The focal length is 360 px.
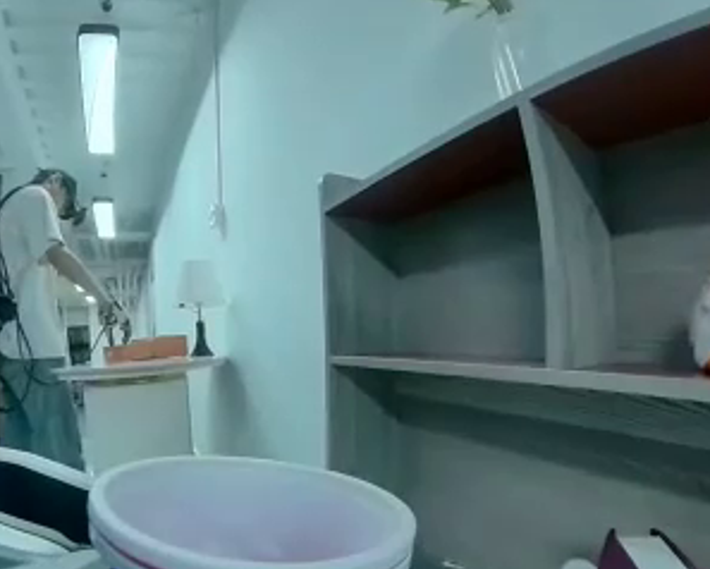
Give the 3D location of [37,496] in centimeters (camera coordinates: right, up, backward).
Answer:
(-15.2, -9.7, -11.0)

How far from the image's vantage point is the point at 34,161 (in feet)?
7.431

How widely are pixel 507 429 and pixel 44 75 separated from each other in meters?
2.975

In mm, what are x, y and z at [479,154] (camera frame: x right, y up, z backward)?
(128, 134, -384)

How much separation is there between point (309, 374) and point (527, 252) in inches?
22.22

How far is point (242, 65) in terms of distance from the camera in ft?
4.396

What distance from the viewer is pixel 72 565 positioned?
0.041 meters

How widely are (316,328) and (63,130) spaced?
9.836 ft

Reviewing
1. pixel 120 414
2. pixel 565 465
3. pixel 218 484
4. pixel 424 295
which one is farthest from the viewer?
pixel 120 414

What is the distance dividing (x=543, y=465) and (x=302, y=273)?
26.15 inches

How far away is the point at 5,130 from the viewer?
183.3 centimetres

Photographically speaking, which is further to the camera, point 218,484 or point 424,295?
point 424,295

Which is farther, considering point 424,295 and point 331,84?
point 331,84

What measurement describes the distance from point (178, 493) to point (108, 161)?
12.436 feet

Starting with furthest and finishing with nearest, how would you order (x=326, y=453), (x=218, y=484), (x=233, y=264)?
1. (x=233, y=264)
2. (x=326, y=453)
3. (x=218, y=484)

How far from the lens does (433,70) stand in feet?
1.833

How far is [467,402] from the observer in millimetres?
462

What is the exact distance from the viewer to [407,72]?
606 millimetres

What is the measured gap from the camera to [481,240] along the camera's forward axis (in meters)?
0.475

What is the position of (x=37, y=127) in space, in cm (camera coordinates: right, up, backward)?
(-230.1, 141.0, -214.2)

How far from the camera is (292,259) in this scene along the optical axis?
0.936m

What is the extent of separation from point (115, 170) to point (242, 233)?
278.0cm

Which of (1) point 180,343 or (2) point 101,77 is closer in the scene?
(1) point 180,343
